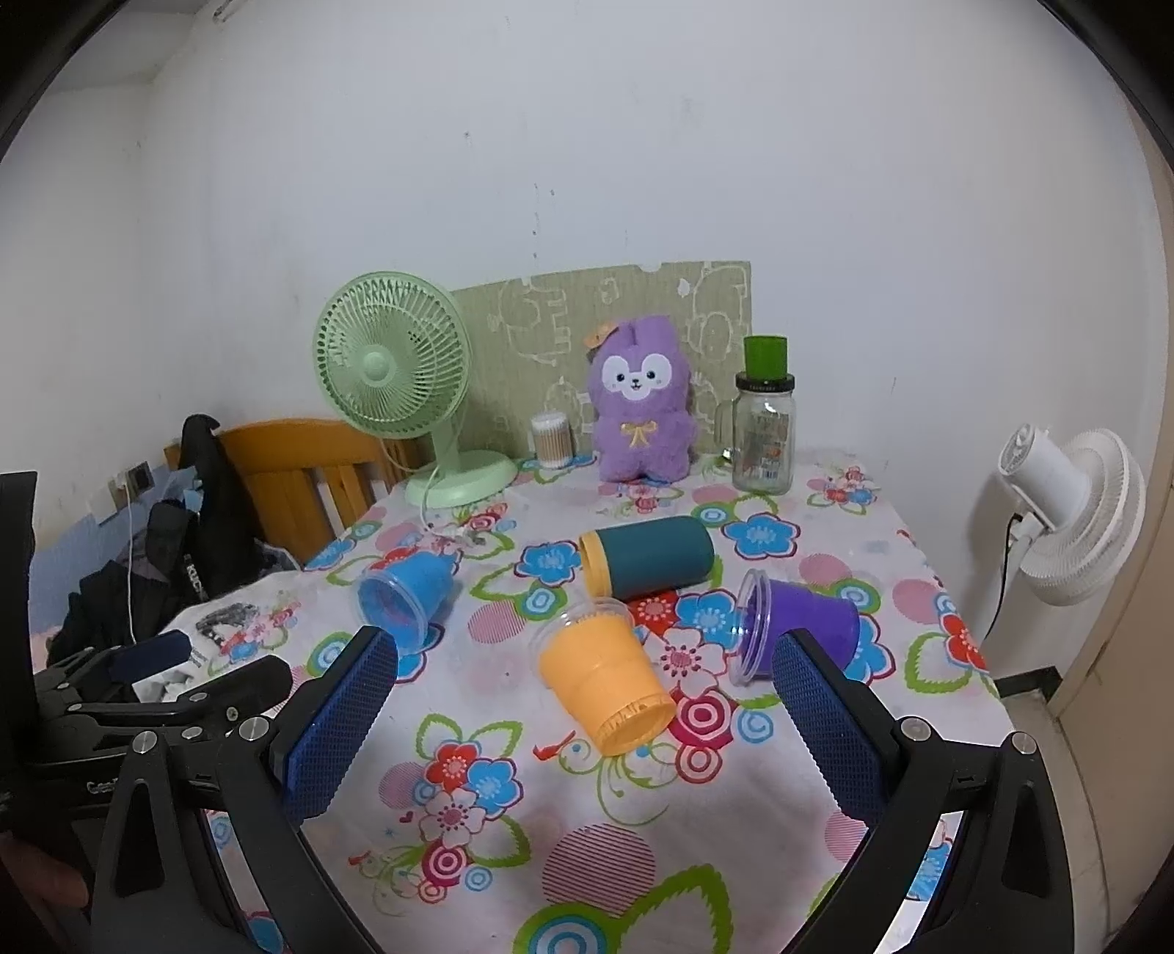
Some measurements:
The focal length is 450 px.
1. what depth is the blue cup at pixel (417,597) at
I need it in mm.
337 mm
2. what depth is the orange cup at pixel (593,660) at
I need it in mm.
249 mm
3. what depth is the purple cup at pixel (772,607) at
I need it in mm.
252 mm
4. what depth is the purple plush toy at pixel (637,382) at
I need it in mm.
556 mm
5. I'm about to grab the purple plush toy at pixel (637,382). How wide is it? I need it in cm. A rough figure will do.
12 cm
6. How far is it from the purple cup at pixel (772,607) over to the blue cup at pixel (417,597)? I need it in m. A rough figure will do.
0.26 m
